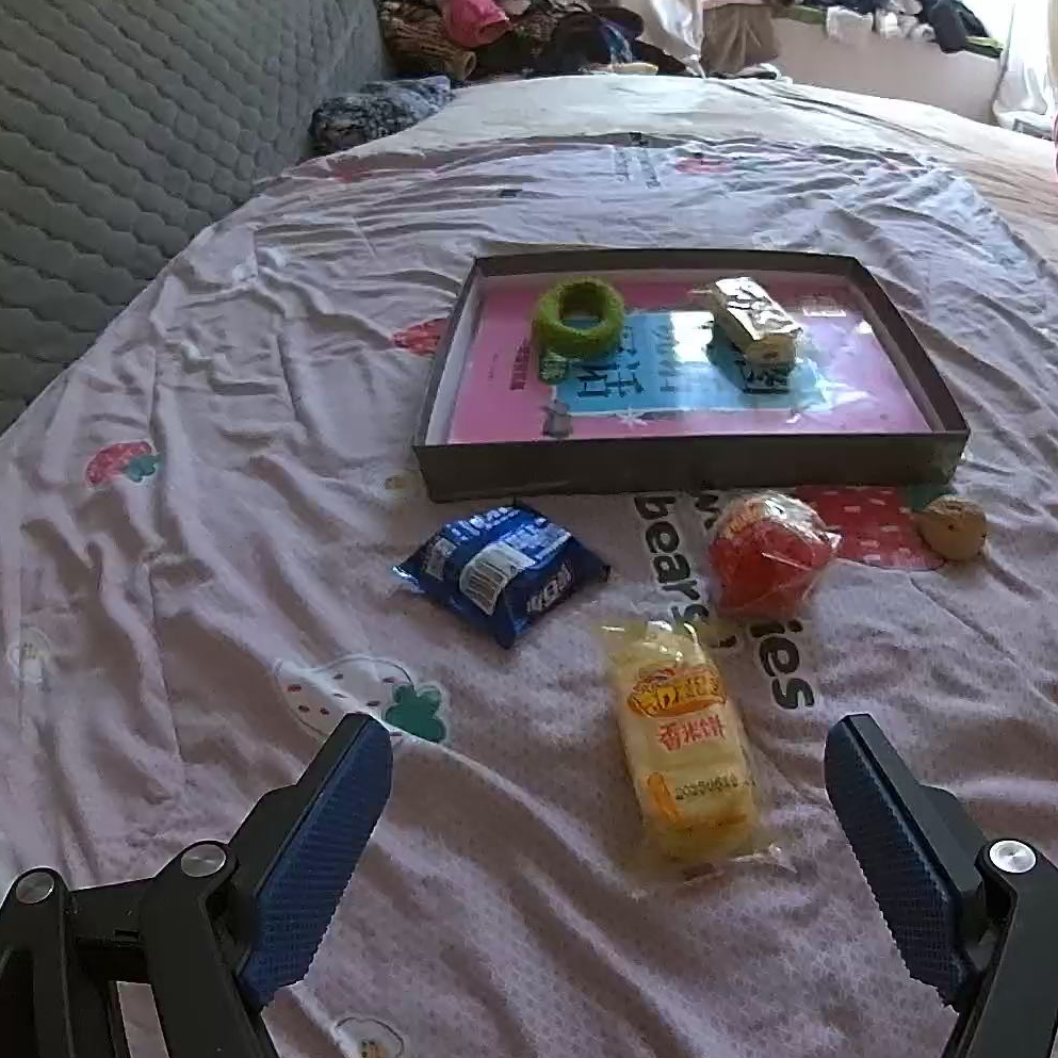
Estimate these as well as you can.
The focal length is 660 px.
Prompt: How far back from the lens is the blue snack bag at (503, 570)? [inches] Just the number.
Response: 10.9

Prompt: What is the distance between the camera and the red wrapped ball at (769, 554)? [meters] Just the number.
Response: 0.249

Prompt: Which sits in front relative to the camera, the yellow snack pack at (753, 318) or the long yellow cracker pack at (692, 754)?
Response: long yellow cracker pack

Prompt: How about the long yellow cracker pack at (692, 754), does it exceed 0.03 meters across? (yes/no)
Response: Yes.

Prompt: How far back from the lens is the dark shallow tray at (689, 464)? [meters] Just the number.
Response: 0.336

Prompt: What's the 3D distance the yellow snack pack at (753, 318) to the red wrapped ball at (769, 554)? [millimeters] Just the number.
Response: 224

